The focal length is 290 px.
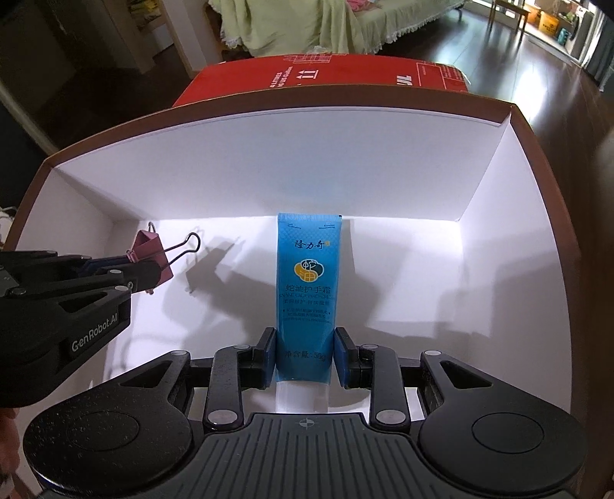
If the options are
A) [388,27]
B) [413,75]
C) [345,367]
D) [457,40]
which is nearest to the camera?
[345,367]

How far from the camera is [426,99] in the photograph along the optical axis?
0.112m

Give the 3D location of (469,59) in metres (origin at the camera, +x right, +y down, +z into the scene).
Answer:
(1.159, -1.470, 1.409)

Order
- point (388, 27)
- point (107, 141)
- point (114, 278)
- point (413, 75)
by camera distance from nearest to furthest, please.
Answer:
point (114, 278) < point (107, 141) < point (413, 75) < point (388, 27)

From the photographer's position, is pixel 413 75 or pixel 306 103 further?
pixel 413 75

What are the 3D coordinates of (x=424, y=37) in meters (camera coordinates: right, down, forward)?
(0.901, -1.743, 1.543)

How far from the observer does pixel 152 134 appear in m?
0.145

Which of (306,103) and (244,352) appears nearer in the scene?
(244,352)

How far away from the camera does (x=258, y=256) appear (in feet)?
0.710

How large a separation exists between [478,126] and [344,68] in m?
0.270

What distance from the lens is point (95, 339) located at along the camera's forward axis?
3.33 inches

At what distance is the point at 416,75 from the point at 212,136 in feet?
0.954

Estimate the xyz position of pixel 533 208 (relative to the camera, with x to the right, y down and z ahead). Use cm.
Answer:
(10.0, -2.5, 9.5)

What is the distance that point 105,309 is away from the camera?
0.302 ft

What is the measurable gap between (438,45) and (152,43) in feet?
8.106

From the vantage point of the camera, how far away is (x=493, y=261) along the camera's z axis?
0.141m

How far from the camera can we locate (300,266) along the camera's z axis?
14.5cm

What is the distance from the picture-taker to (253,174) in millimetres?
179

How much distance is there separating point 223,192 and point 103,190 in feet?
0.400

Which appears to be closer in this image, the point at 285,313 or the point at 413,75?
the point at 285,313

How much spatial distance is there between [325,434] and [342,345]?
58 mm

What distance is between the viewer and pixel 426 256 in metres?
0.195

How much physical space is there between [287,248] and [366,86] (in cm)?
9.0
